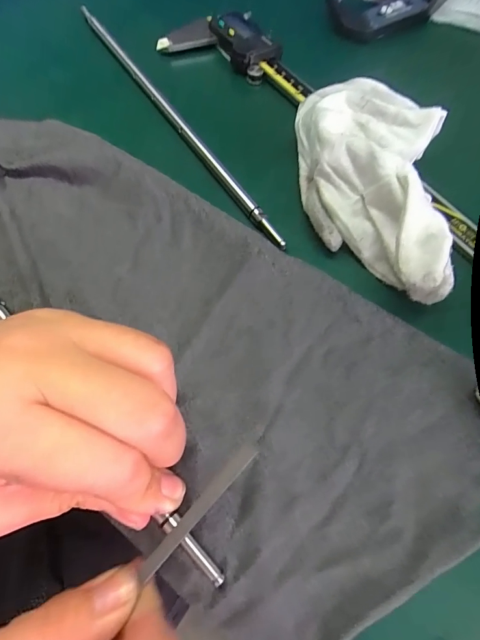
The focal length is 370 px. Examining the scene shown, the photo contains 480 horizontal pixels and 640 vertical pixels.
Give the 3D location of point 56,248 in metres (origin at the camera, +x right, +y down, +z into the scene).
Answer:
(-0.095, -0.037, 0.192)

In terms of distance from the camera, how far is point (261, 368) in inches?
6.32

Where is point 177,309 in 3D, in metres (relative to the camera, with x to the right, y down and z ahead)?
(-0.030, -0.005, 0.176)

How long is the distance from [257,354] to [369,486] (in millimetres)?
67

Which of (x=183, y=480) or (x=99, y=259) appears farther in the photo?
(x=99, y=259)

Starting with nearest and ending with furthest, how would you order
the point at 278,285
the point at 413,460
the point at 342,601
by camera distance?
1. the point at 342,601
2. the point at 413,460
3. the point at 278,285

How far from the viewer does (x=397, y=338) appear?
0.549 feet

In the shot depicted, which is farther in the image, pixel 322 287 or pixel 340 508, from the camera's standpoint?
pixel 322 287

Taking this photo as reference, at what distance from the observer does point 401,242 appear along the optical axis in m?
0.154

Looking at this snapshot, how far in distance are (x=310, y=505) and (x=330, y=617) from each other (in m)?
0.033

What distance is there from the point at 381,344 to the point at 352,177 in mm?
84

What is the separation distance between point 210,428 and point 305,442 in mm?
38

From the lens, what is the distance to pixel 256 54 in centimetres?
25.8

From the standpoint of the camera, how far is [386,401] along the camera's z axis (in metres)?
0.155

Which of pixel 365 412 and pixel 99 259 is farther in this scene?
pixel 99 259

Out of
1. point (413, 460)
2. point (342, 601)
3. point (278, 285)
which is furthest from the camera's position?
point (278, 285)

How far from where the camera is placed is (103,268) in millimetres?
185

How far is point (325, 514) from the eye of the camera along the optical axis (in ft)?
0.447

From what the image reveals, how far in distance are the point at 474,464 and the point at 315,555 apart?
2.81 inches

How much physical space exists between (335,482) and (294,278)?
0.090m

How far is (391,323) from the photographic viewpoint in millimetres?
170

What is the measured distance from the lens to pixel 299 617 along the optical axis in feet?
0.401

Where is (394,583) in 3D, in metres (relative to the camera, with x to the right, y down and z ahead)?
(0.052, 0.089, 0.125)
